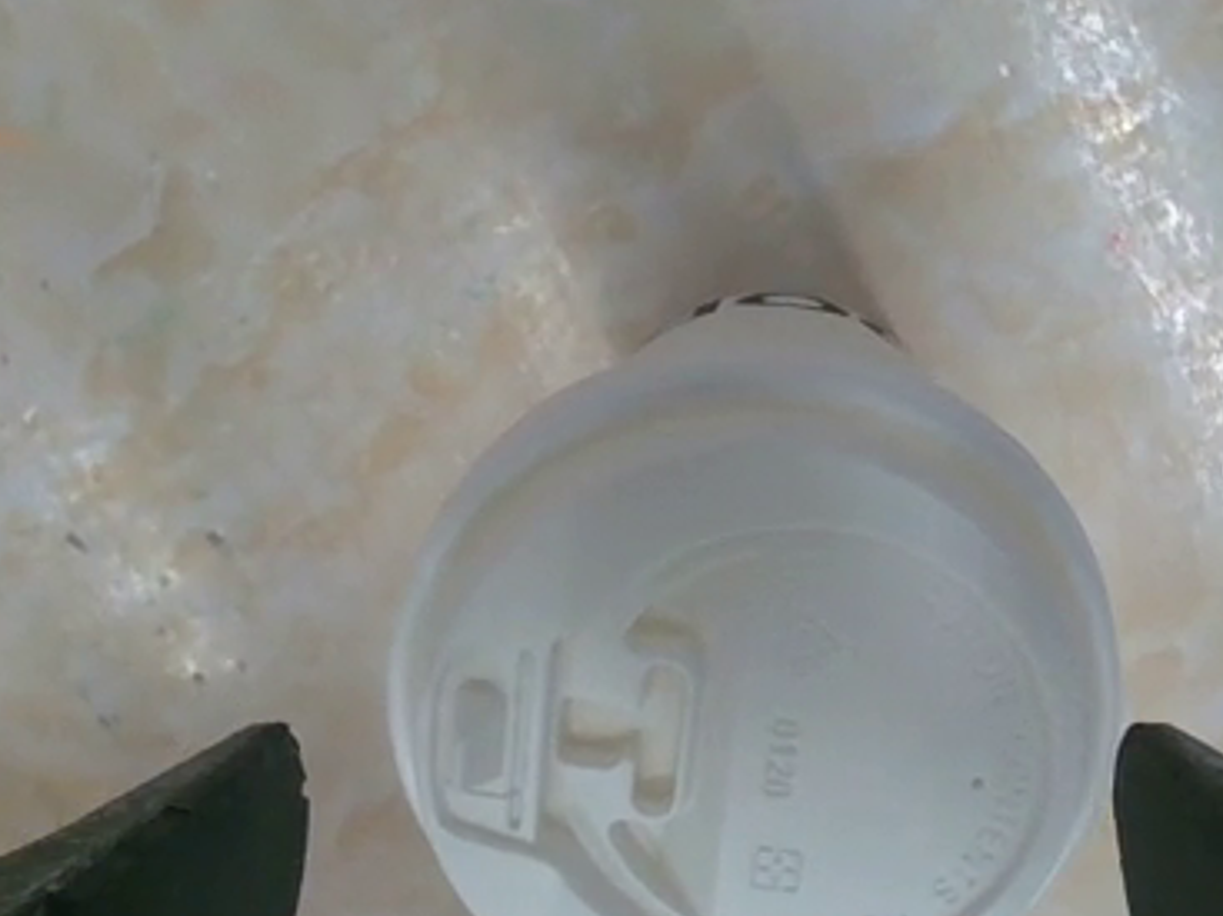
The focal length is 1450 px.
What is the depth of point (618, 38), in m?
0.253
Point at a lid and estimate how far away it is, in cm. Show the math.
Position in the image: (761, 657)
Opposite edges: (441, 855), (1068, 516)
Size in pixels = √((1068 - 441)² + (855 - 516)²) = 713 px
True size ≈ 8.3 cm
Distance = focal length · true size / size in pixels = 1450 · 8.3 / 713 = 16.9 cm
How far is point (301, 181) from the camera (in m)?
0.264
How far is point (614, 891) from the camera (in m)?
0.174
